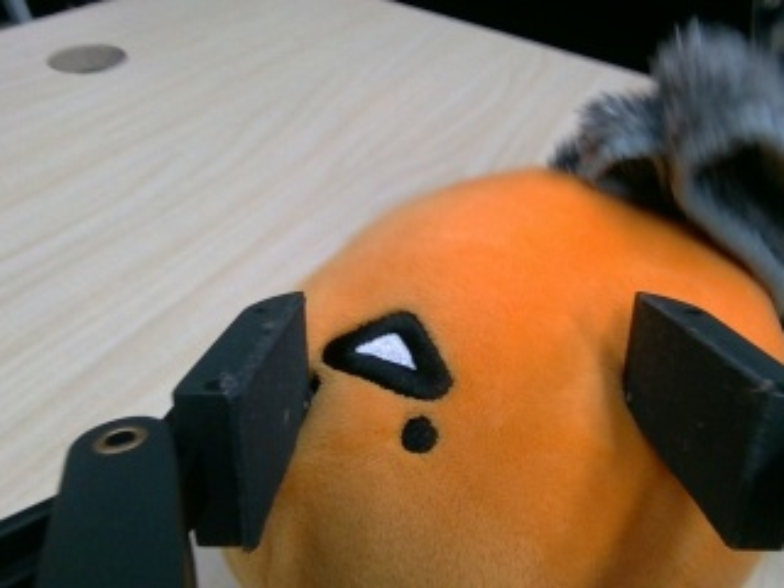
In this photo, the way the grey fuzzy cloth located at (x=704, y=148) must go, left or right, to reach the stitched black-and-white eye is left.
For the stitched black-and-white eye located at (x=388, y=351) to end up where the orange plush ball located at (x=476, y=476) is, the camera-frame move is 1.7 cm right, 2.6 cm down and 1.0 cm forward.
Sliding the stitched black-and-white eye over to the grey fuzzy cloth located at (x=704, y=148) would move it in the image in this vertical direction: up.
